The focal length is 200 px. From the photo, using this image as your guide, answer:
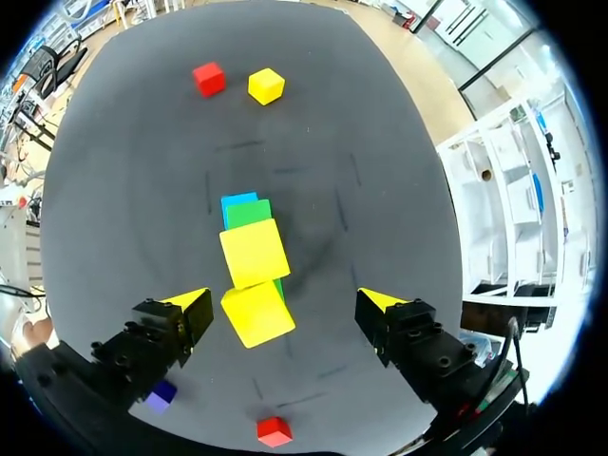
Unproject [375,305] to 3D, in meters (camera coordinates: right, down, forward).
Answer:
(0.040, 0.039, 0.082)

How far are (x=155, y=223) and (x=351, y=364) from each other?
0.27 meters

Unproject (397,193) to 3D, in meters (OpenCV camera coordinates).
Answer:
(0.135, -0.035, 0.228)

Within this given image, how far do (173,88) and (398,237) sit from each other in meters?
0.35

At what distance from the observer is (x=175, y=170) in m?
0.18

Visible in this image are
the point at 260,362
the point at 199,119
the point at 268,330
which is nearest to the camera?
the point at 268,330

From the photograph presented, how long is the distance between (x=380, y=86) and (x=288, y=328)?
1.185 ft

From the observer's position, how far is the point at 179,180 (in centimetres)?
18.1

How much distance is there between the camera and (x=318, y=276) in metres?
0.19

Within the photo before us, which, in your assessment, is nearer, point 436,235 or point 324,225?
point 324,225

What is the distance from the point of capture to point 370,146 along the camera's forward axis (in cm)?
23.0

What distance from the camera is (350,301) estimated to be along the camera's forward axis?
19.6 cm

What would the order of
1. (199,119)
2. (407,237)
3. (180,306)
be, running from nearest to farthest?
(180,306) < (199,119) < (407,237)

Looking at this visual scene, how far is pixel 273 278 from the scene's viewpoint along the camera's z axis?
0.10 m

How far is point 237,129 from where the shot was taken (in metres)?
0.20

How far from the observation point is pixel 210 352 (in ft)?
0.53

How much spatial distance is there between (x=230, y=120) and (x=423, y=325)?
0.24 meters

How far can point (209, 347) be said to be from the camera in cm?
16.2

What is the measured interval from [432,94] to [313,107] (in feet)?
7.65

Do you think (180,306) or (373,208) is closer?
(180,306)

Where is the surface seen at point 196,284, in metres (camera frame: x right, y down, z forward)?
(-0.090, 0.061, 0.170)

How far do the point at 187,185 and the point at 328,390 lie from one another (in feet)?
0.93

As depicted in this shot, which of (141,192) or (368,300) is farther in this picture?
(141,192)
